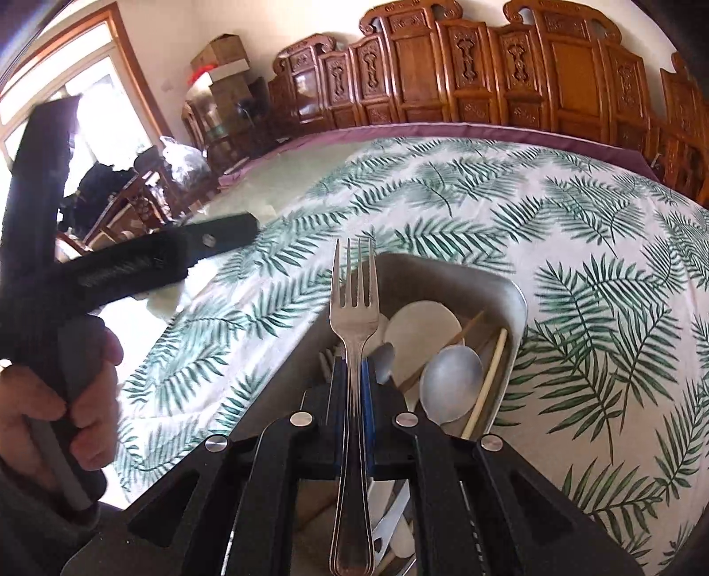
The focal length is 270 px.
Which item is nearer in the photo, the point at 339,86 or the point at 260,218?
the point at 260,218

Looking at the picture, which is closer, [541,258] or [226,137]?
[541,258]

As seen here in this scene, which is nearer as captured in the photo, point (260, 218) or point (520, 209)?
point (520, 209)

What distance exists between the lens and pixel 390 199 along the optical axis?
0.364 meters

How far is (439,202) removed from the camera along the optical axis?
1.069ft

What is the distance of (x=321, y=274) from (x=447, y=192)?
8.16 inches

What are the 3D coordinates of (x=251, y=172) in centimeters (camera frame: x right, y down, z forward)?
(-31.5, -39.6, 74.5)

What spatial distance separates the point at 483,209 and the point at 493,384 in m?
0.224

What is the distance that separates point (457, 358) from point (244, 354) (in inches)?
7.63

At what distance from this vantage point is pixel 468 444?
0.066 m

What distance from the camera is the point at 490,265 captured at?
23.3 cm

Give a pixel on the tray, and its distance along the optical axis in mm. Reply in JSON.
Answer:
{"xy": [516, 301], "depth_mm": 146}

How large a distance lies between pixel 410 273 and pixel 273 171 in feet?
2.053

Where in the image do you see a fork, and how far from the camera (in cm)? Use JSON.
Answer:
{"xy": [355, 319], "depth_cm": 14.7}

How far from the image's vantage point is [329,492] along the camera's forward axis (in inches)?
5.71

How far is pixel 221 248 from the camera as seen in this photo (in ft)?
0.393

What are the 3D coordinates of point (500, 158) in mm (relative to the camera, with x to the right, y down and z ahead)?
(256, -243, 378)

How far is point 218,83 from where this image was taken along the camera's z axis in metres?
1.181

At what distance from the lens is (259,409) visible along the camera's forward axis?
0.489 ft
